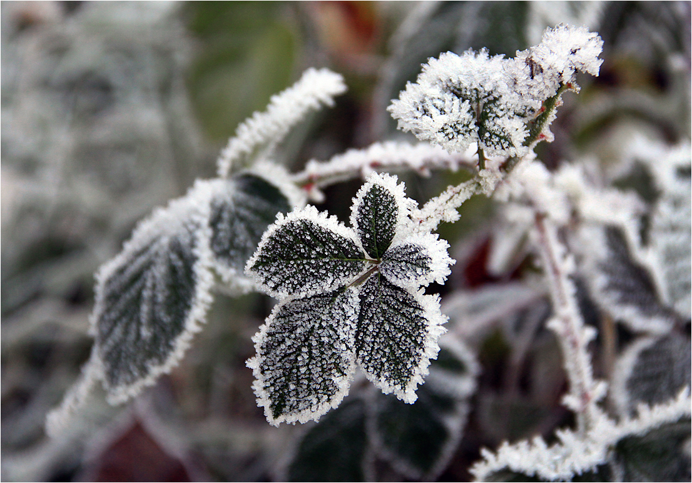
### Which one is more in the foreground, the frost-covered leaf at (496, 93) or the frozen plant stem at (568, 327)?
Should be the frost-covered leaf.

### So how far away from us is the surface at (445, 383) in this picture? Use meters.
0.270 m, roughly.

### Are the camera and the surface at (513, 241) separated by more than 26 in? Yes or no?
No

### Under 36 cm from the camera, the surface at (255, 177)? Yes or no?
Yes

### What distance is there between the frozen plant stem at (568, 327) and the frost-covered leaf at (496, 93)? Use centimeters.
I'd say 9.3 cm.

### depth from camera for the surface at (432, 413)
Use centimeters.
Approximately 26.6 cm.

